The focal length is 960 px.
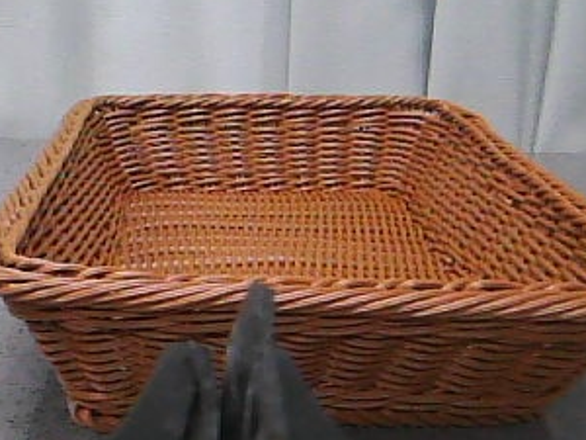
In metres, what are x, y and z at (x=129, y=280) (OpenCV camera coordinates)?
(-0.050, 0.019, 0.293)

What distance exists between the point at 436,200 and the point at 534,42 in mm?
305

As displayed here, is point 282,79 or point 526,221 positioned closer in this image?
point 526,221

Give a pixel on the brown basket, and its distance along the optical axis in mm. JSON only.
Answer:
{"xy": [321, 284], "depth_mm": 303}

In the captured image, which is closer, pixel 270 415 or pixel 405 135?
pixel 270 415

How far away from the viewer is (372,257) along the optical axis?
1.642 ft

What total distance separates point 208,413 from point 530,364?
0.241 m

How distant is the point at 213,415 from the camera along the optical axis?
0.355 ft

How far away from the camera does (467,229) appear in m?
0.488

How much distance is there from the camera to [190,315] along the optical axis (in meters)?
0.297

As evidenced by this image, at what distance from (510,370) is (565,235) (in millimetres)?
97

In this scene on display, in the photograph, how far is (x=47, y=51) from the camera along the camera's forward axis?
0.763m

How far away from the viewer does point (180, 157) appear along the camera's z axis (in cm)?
60.7

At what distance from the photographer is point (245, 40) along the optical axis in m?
0.770

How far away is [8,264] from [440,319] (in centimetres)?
13.9

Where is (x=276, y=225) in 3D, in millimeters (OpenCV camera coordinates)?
(-10, 3, 551)

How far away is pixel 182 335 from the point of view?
30.4cm

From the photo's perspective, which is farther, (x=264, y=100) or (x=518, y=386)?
(x=264, y=100)
